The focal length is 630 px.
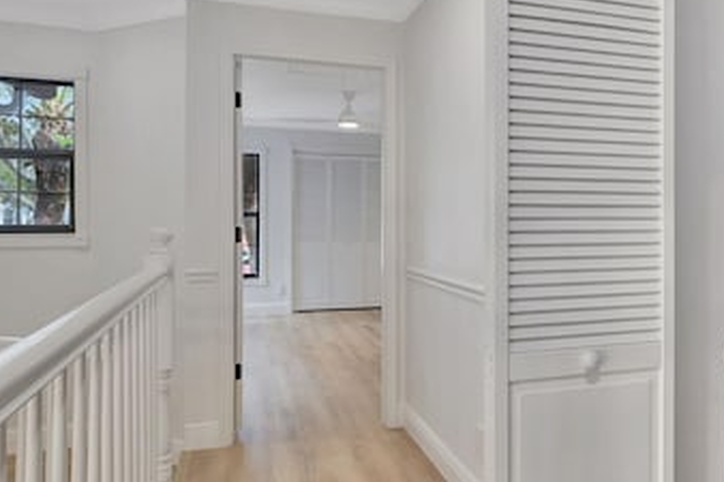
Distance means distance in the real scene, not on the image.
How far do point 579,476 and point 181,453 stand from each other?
255 cm

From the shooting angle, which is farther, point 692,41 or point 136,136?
point 136,136

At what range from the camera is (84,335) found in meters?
1.10

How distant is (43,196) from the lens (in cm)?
413

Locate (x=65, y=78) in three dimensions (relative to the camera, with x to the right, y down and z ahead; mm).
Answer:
(-1669, -952, 4012)

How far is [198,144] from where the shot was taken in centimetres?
341

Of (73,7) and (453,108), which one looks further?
(73,7)

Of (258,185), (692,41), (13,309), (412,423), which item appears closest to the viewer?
(692,41)

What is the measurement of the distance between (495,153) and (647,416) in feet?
2.28

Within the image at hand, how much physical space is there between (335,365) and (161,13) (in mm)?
2827

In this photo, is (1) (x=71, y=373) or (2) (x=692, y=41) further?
(2) (x=692, y=41)

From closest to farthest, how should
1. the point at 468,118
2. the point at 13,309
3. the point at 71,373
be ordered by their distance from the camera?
the point at 71,373 → the point at 468,118 → the point at 13,309

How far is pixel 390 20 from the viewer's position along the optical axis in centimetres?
353

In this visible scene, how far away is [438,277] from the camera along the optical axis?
294 centimetres

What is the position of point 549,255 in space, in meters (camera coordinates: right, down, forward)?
(0.40, 0.03, 1.30)

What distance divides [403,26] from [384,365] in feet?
6.25

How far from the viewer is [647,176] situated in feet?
4.33

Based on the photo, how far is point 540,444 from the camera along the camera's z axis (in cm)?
132

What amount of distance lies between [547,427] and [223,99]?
2590mm

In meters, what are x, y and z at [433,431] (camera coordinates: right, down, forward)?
(0.36, 0.92, 3.07)

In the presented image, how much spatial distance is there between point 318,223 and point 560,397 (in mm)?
6854

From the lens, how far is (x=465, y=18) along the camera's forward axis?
2.55 m

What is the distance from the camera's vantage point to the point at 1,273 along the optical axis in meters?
4.02
